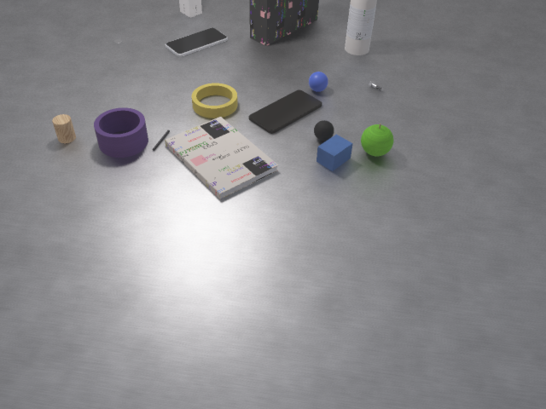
Q: Work out how far the phone @ 285,111 is from the camera's viewpoint. Answer in a sentence.
A: In camera coordinates, the phone @ 285,111 has a depth of 1154 mm.
Q: If you stretched a string from the ball @ 318,81 straight to the phone @ 285,111, how long would it be? Answer in a sentence.
A: The ball @ 318,81 and the phone @ 285,111 sit about 108 mm from each other.
Q: How much farther from the viewer is the ball @ 318,81 than the point at 236,184? Answer in a sentence.
A: Along the optical axis, the ball @ 318,81 is offset behind the point at 236,184 by 211 mm.
Q: what depth is the book @ 221,157 at
Answer in a sentence.
A: Along the camera's viewing axis, the book @ 221,157 is 1034 mm out.
Q: Of the point at 117,125 and the point at 307,22, which has the smaller depth? Answer in a sentence.
A: Out of the point at 117,125 and the point at 307,22, closest to the camera is the point at 117,125.
Q: What's the z-distance of the point at 196,133 from the camera? Answer in a sentence.
A: The camera is separated from the point at 196,133 by 1084 mm.
Q: Tell me the distance from the camera to the block @ 333,152. Answer in a sentence.
A: From where the picture was taken, the block @ 333,152 is about 1014 mm away.
